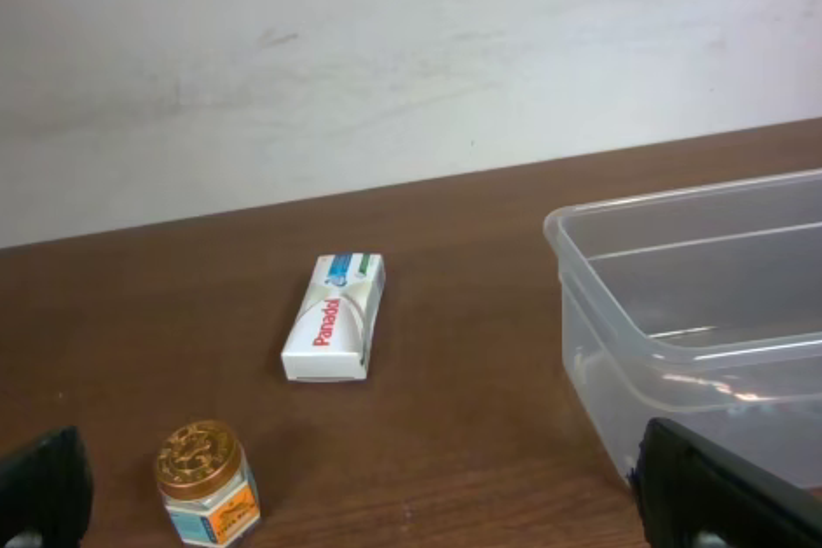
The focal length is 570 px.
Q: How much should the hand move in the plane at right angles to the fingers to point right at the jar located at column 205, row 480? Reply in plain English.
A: Shift it 0.071 meters to the left and 0.127 meters down.
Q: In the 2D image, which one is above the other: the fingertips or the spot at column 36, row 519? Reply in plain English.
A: The fingertips appear above the spot at column 36, row 519 in the 2D image.
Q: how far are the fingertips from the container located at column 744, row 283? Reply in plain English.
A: It's 0.336 meters.
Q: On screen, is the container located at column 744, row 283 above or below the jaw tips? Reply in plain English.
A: In the picture, the container located at column 744, row 283 is above the jaw tips.
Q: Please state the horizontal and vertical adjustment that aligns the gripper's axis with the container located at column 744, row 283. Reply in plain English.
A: The in-plane displacement from the gripper axis to the container located at column 744, row 283 amounts to 0.228 meters to the right and 0.095 meters down.
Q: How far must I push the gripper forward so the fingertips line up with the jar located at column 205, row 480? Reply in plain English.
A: Roughly 0.107 meters.
